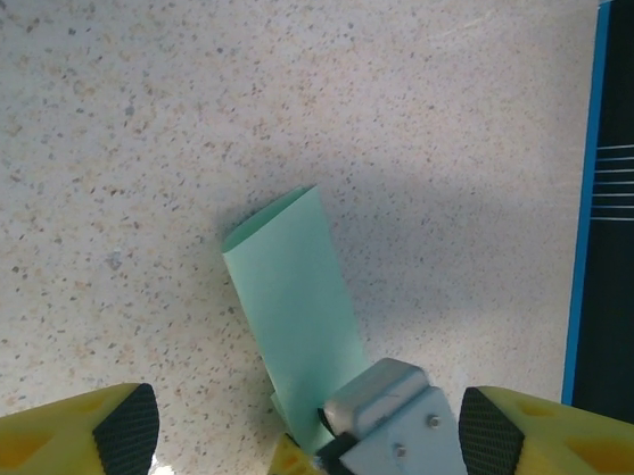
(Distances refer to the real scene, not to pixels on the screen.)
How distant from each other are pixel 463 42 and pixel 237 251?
1.016 feet

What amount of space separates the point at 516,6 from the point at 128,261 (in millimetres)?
477

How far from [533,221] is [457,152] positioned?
0.19 meters

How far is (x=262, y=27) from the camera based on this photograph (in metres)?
0.26

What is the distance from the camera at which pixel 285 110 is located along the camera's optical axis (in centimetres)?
27.1

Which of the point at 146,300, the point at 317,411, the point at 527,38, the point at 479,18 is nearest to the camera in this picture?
the point at 146,300

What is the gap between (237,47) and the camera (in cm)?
24.5

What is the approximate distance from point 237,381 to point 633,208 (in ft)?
2.24

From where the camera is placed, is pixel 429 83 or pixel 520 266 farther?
pixel 520 266

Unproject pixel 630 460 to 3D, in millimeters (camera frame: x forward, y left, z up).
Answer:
(66, -46, -33)

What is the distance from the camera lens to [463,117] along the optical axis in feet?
1.36

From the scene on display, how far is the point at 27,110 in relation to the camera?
0.18m

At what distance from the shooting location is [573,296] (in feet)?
2.23

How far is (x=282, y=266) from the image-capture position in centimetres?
25.1

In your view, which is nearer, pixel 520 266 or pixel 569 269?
pixel 520 266

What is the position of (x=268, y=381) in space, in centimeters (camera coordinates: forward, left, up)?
(27.5, 3.1, -9.0)

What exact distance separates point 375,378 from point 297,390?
86 mm

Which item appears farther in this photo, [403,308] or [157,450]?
[403,308]

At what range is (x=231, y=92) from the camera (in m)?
0.24

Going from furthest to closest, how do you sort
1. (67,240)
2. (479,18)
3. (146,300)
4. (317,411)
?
(479,18) → (317,411) → (146,300) → (67,240)

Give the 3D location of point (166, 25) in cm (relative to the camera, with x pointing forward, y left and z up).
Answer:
(21.7, 7.4, 10.5)

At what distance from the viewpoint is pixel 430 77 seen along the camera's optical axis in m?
0.37

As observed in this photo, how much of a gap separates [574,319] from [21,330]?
0.74 metres
